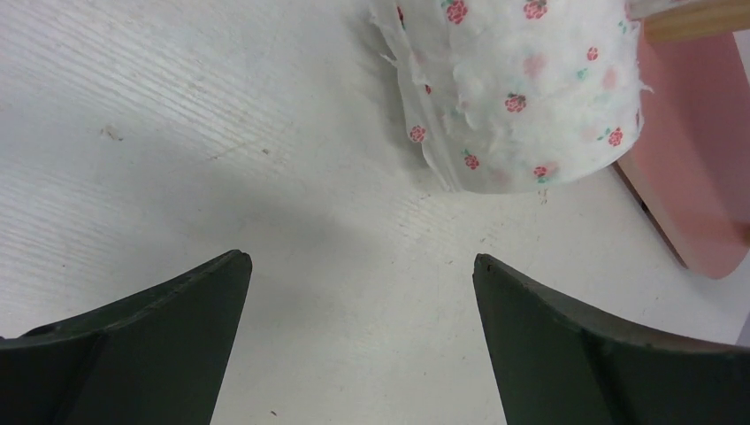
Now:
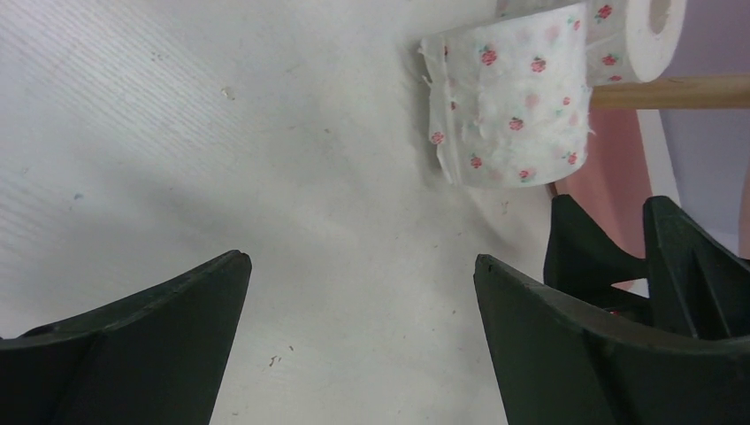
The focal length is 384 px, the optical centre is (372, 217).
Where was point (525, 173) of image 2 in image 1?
[543, 170]
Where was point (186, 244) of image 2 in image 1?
hidden
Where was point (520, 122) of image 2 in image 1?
[521, 99]
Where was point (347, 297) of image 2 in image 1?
[336, 343]
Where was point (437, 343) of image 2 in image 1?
[471, 373]
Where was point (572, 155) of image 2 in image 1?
[615, 132]
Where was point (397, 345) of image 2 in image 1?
[417, 385]
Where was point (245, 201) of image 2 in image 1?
[170, 260]
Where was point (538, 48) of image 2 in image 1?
out of view
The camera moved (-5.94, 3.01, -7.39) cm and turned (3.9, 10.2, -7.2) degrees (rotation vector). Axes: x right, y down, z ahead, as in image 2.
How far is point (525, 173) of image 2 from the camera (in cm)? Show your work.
Same point in image 1: (543, 170)
Lens distortion: small
Without the rotation = (543, 170) rotated by (-3.9, -10.2, 7.2) degrees = (469, 215)
Disparity in x = 469 - 525 = -56 px
Pixels from centre = 469 - 372 = 97 px
Depth = (focal length * move right - pixels from centre * move ahead) / disparity = (384 * (-5.94) - 97 * (-7.39)) / (-56) = (-2280.96 - (-716.83)) / (-56) = -1564.13 / (-56) = 27.9 cm
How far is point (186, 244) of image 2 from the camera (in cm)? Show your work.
Same point in image 1: hidden, so can't triangulate
Estimated depth ~ 23.4 cm
